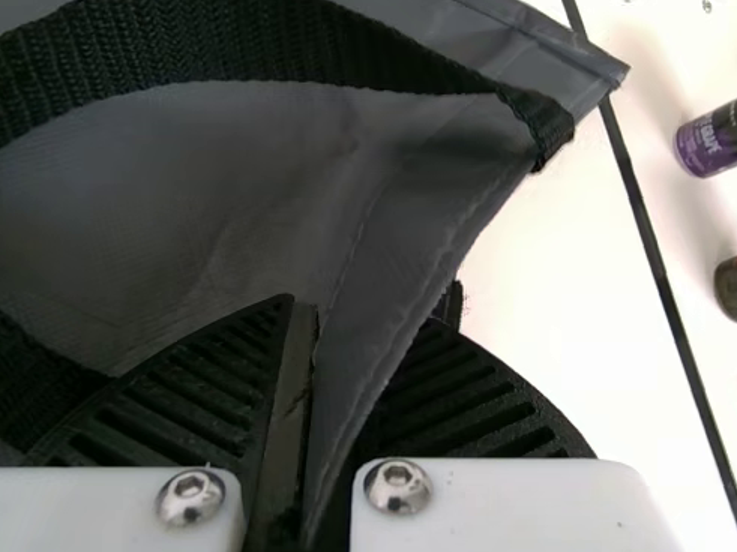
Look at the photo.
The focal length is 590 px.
The distance from the camera to pixel (x=589, y=285) is 45.2 centimeters.
The additional distance from the camera to pixel (x=733, y=90), beyond pixel (x=667, y=318), is 13.4 centimeters.
The distance separating pixel (x=481, y=335) and pixel (x=733, y=90) is roughly 45.1 centimeters.
Judging by eye, pixel (x=622, y=216) is 48.8 centimeters from the camera.
The segment joining pixel (x=682, y=98) and pixel (x=122, y=453) has a length of 62.9 centimeters.
The distance separating pixel (x=667, y=318) and pixel (x=589, y=285) is roughly 8.7 centimeters.
Pixel (x=481, y=335) lies at roughly 39.8 centimeters from the camera.
